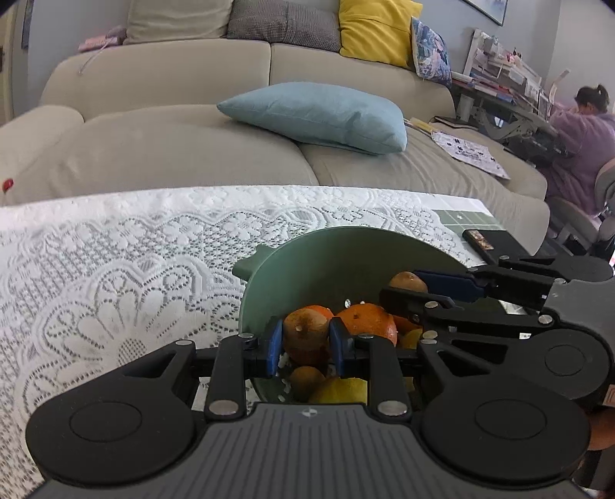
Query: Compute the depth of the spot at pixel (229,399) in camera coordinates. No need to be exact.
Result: The spot at pixel (229,399) lies at roughly 0.06 m from the camera.
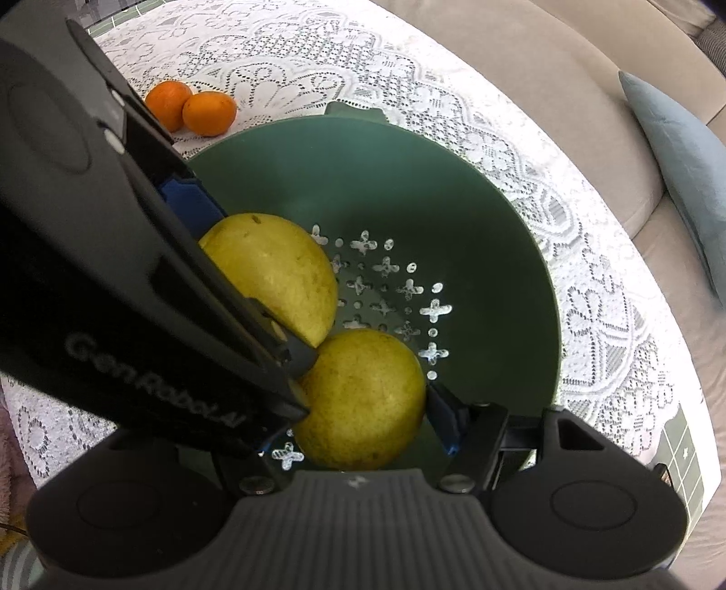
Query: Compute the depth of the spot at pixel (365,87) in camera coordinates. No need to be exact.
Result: The spot at pixel (365,87) lies at roughly 0.28 m from the camera.
